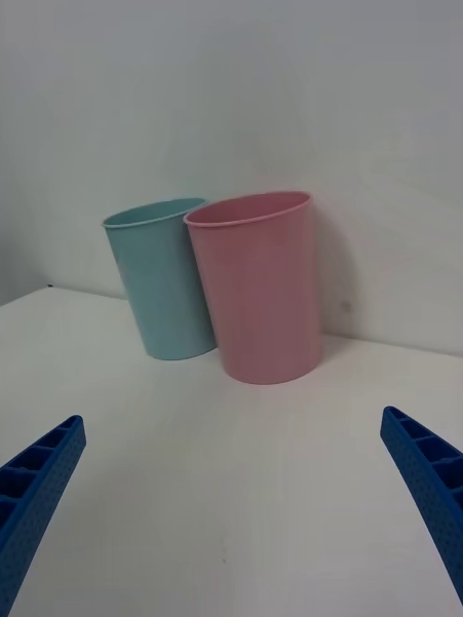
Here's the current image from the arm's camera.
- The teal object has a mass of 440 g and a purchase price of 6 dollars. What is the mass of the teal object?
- 440 g
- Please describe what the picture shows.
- The picture shows a teal bin and a pink bin standing side by side on a white surface against a pale wall, with two blue gripper fingers at the lower edges.
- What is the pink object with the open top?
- The pink object is a bin.
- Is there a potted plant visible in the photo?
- No, there is no potted plant visible in the photo.
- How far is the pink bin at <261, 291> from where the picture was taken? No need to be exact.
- Around 47cm.
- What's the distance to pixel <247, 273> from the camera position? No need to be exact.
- 46cm.
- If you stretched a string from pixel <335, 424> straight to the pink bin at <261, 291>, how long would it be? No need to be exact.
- About 17cm apart.
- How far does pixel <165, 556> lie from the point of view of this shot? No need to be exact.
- About 34cm.
